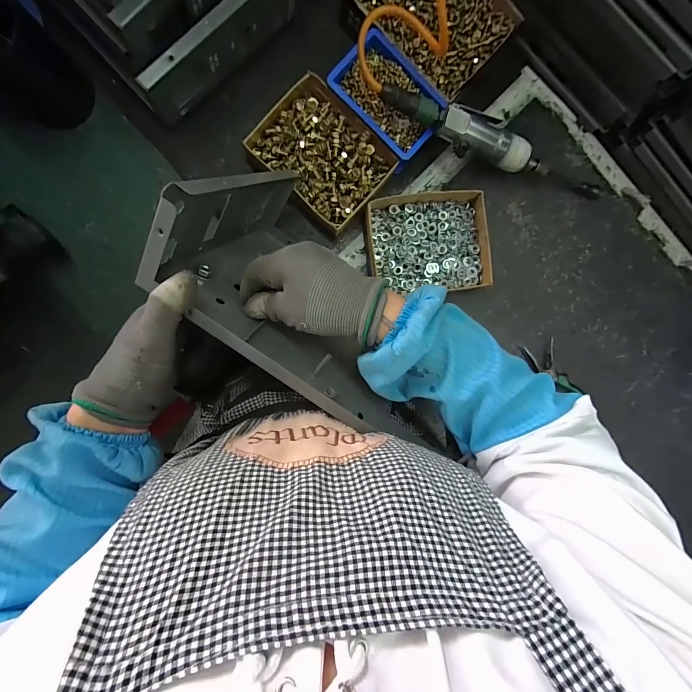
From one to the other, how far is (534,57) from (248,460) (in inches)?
28.06

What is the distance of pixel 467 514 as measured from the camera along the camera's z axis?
0.676ft

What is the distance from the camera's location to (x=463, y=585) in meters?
0.168

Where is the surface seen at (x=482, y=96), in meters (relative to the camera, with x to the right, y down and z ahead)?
(0.213, -0.391, 0.530)

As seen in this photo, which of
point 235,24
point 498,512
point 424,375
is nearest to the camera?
point 498,512

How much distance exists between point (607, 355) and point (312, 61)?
0.657m

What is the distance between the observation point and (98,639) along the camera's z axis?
14.0cm

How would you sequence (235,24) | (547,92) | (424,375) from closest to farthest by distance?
1. (424,375)
2. (235,24)
3. (547,92)

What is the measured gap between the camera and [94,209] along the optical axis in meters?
0.469

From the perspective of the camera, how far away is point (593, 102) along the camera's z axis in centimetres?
52.1

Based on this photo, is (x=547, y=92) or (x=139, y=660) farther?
(x=547, y=92)

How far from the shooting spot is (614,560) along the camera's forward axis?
0.192 m

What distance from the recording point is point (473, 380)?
27.5 centimetres

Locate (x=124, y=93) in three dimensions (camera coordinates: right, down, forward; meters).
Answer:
(-0.310, -0.353, 0.472)

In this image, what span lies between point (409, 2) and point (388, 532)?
67.7 cm

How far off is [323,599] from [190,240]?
1.004 feet

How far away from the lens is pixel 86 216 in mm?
466

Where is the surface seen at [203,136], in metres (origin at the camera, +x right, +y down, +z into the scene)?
(-0.200, -0.294, 0.472)

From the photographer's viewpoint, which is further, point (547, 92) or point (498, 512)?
point (547, 92)

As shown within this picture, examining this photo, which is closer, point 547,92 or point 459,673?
point 459,673

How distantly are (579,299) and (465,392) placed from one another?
1.350 ft

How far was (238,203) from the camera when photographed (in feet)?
1.180

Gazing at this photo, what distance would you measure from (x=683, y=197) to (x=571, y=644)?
700 mm
